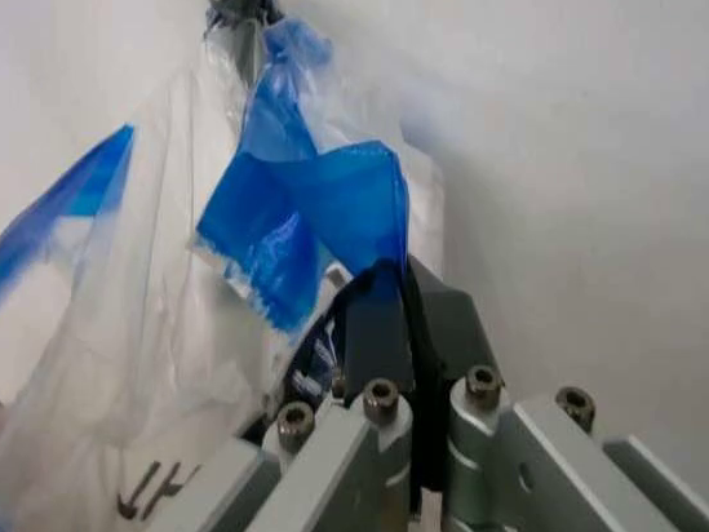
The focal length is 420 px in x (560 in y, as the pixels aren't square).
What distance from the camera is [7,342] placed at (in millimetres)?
703

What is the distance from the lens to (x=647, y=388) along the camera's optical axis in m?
0.382

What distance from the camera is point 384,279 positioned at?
12.6 cm

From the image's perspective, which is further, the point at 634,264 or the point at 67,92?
the point at 67,92

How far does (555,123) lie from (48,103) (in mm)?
529

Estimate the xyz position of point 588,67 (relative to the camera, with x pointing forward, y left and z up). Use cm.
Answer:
(30.4, -17.1, 10.8)

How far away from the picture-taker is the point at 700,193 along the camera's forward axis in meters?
0.312

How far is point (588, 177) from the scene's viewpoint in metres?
0.332

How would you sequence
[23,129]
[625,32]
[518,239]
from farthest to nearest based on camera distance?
[23,129], [518,239], [625,32]

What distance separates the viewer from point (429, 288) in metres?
0.123

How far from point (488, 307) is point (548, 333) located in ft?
0.189

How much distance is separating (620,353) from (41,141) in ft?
2.144

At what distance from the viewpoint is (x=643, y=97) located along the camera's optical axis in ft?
0.986

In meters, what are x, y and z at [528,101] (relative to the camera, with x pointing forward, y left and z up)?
(0.325, -0.135, 0.095)

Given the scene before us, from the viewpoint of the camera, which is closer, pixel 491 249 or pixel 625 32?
pixel 625 32

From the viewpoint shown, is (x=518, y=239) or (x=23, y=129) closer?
(x=518, y=239)

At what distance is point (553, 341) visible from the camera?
39.3 cm

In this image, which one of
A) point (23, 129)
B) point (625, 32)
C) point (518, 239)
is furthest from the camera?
point (23, 129)

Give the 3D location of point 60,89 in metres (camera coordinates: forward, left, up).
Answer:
(0.461, 0.326, 0.146)

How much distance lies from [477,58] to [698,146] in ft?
0.546

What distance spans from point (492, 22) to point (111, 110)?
0.390 meters

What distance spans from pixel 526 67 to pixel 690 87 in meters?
0.110

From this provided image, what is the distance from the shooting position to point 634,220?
1.091 feet
